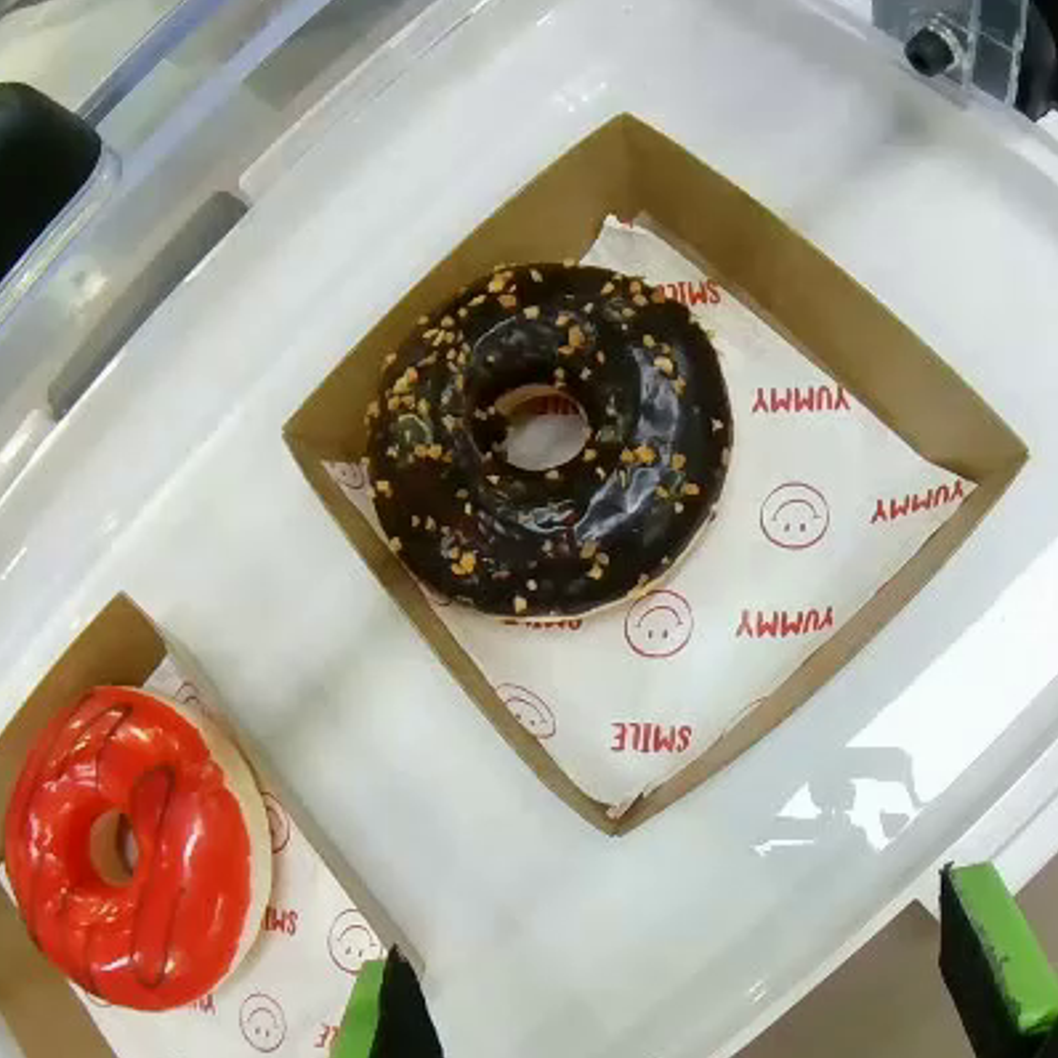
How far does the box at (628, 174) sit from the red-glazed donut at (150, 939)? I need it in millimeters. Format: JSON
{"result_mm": 247}

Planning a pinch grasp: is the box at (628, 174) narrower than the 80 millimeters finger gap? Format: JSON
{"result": false}

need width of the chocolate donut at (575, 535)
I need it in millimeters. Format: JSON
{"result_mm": 88}

